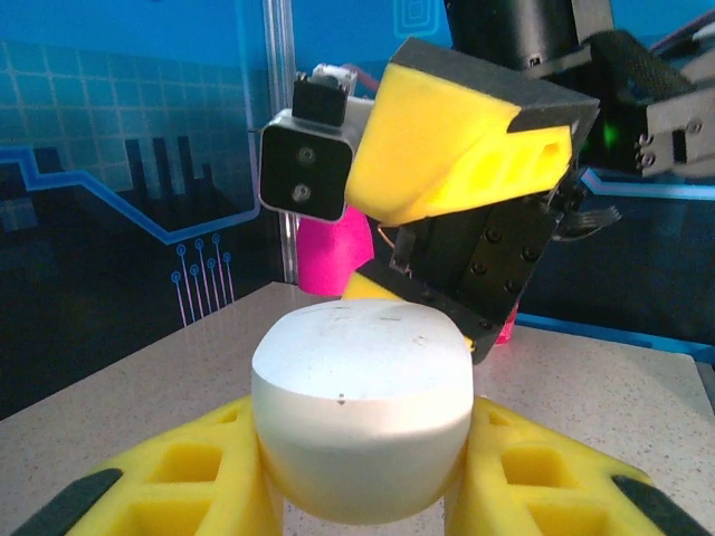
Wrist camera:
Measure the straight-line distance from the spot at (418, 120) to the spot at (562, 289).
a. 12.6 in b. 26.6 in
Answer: b
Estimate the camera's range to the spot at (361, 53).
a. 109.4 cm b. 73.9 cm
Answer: b
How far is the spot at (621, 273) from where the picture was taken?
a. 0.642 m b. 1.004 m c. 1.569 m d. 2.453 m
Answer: a
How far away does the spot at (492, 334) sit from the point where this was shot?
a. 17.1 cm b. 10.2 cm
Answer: a
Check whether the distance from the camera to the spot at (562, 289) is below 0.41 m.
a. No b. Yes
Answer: a
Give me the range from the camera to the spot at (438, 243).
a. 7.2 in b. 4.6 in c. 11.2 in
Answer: a
